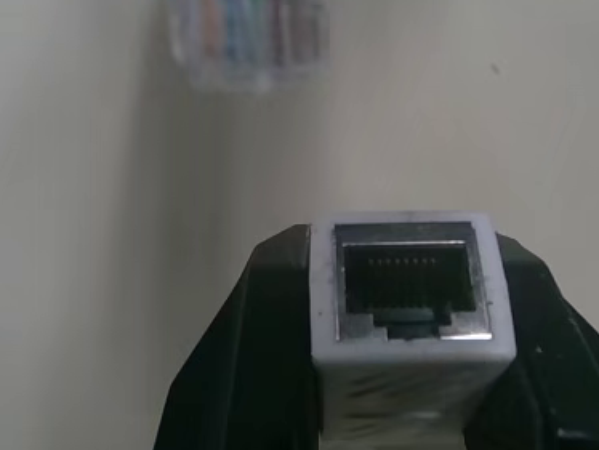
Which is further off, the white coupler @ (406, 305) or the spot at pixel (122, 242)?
The spot at pixel (122, 242)

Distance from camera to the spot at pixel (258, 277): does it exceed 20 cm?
No

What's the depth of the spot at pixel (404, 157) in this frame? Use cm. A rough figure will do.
14 cm

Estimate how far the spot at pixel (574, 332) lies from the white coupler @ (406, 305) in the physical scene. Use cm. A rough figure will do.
2 cm

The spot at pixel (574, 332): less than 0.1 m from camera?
Yes

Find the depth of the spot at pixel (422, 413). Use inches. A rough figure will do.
3 in

